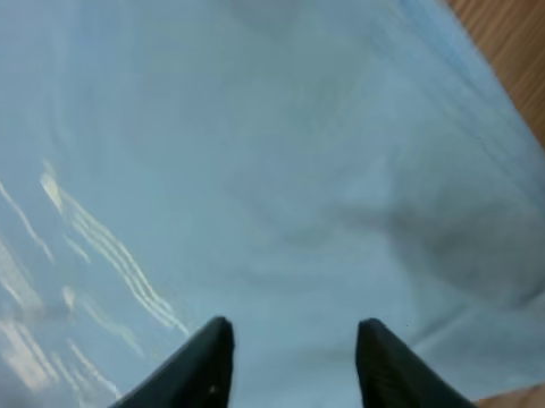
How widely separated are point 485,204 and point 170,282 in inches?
8.85

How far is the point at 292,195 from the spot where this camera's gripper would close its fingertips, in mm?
136

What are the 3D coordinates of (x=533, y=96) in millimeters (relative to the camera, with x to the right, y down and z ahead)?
(117, -48, 157)

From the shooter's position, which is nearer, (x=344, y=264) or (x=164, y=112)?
(x=344, y=264)

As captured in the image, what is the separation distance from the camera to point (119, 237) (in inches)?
12.07

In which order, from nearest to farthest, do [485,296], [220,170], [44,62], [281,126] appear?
[485,296]
[281,126]
[220,170]
[44,62]

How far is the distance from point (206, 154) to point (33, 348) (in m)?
0.330

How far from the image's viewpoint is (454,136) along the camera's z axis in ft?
0.575

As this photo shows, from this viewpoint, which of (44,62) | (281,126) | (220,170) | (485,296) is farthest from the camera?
(44,62)

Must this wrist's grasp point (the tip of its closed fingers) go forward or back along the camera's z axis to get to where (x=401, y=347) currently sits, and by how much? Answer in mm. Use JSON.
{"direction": "back", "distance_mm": 23}

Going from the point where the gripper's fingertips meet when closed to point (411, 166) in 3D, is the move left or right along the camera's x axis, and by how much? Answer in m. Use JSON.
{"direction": "right", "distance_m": 0.067}

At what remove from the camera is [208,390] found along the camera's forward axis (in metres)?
0.075

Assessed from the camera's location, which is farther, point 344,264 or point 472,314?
point 344,264

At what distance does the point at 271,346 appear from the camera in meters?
0.257

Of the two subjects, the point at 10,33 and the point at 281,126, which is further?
the point at 10,33

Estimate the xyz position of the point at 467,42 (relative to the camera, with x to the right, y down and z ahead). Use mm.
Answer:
(90, -75, 164)

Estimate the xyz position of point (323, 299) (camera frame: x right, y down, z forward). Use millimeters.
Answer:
(32, 60, 230)

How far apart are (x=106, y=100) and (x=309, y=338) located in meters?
0.226

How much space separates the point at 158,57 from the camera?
249 mm

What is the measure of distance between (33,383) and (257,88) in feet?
1.411

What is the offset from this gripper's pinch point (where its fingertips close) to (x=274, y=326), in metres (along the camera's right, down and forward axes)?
(-0.004, 0.050, 0.158)

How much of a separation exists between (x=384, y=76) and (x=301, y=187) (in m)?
0.077

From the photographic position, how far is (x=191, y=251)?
0.273 m

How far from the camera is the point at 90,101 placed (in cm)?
28.8

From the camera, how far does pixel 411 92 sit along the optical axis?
0.592 ft

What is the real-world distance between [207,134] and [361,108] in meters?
0.103

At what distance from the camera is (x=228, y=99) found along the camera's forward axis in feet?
0.758
